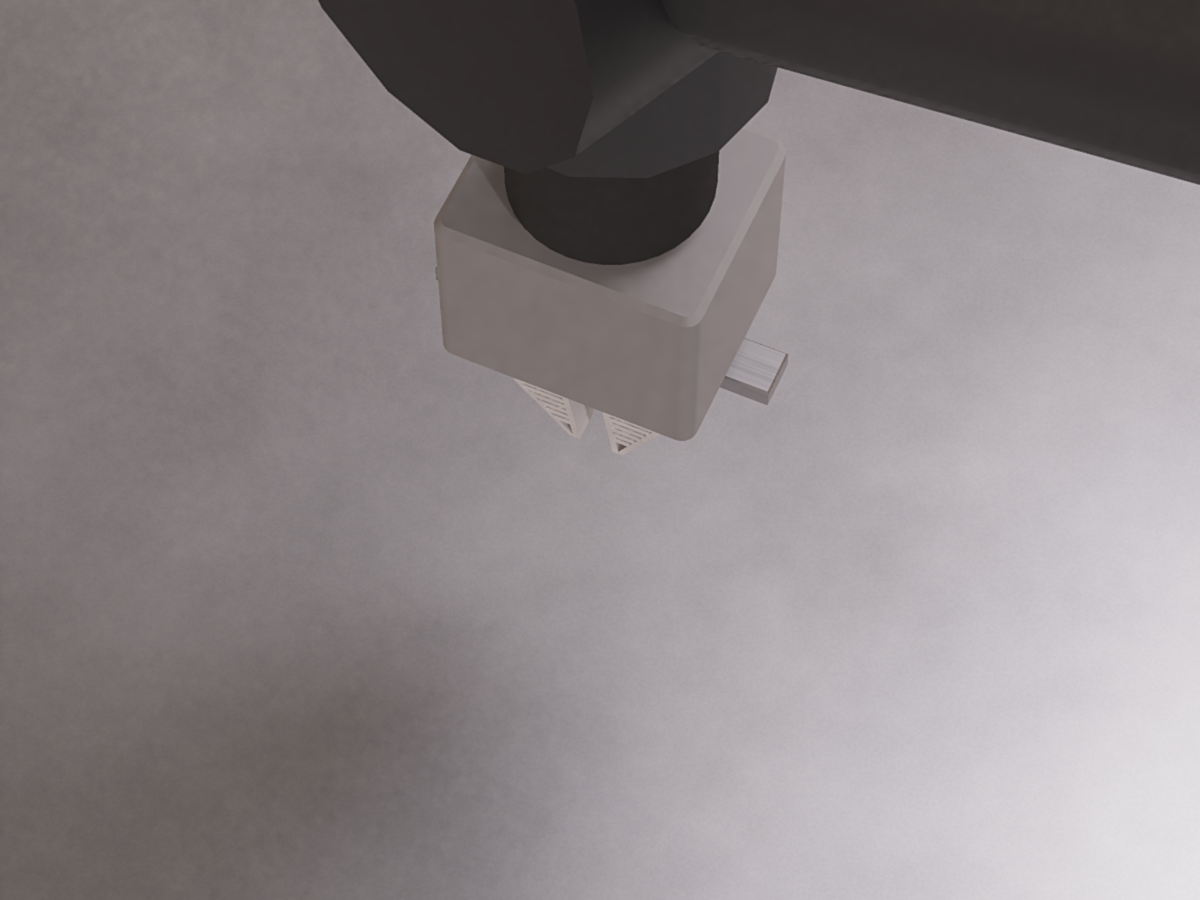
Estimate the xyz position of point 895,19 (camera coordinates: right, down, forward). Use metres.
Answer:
(0.051, -0.074, 0.570)

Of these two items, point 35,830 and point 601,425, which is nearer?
point 35,830

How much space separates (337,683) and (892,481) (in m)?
0.171

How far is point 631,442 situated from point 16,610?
19.4 centimetres

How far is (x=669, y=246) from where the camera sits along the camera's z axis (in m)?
0.756

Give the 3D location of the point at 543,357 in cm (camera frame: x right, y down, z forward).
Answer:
(-1.4, -2.2, 79.1)

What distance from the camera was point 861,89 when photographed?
0.614 meters

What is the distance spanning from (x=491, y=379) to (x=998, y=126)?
397mm

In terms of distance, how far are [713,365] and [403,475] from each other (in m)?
0.185

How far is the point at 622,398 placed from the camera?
791 millimetres

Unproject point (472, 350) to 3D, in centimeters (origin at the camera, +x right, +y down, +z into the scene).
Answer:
(-3.1, -2.4, 80.3)

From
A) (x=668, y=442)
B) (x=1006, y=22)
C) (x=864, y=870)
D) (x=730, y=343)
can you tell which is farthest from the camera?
(x=668, y=442)

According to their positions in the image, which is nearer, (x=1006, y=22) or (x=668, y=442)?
(x=1006, y=22)

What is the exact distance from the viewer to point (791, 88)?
1037mm

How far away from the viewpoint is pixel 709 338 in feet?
2.527

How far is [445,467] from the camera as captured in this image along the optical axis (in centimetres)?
95.1

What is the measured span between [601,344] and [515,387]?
0.642ft

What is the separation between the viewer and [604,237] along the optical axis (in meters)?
0.746

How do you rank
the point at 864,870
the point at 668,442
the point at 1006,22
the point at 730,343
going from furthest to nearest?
the point at 668,442
the point at 864,870
the point at 730,343
the point at 1006,22

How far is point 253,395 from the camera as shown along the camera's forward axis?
3.169 feet

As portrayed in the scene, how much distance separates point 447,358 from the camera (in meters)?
0.974
